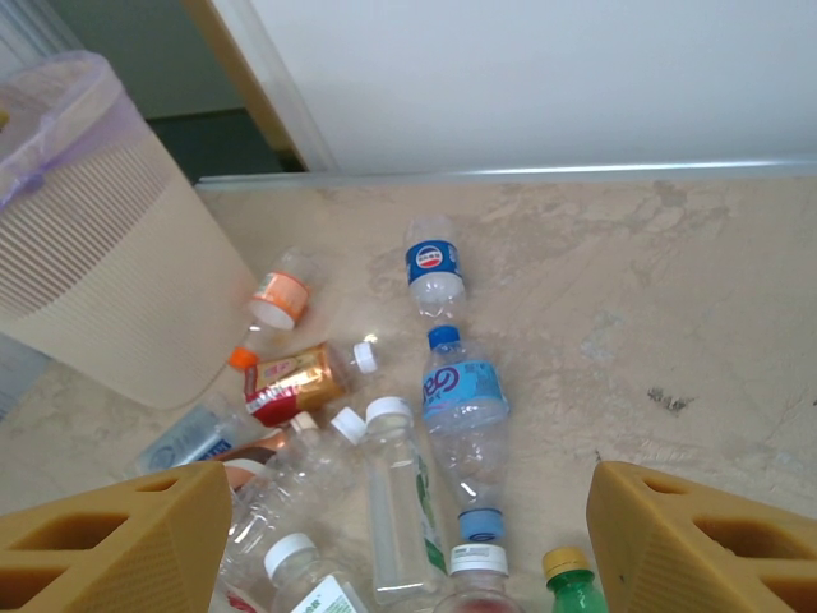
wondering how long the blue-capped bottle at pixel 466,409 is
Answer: 16.3 cm
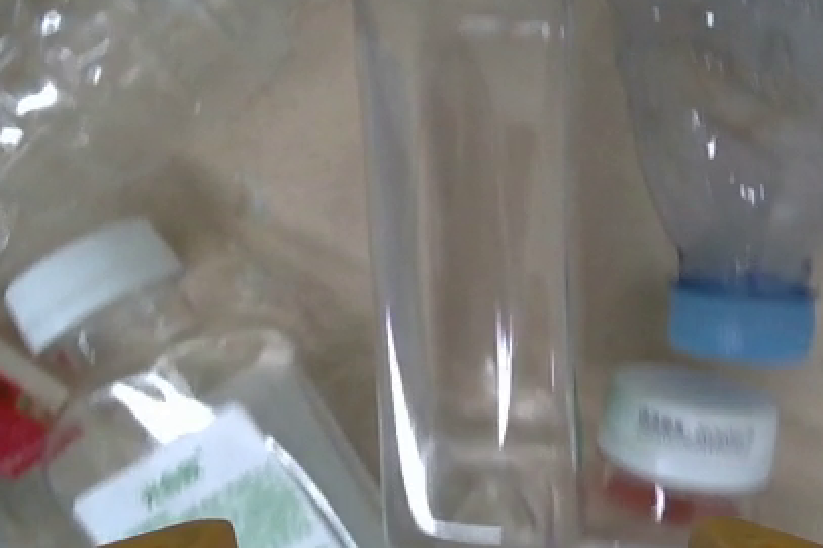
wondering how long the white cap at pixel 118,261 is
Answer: 3.9 cm
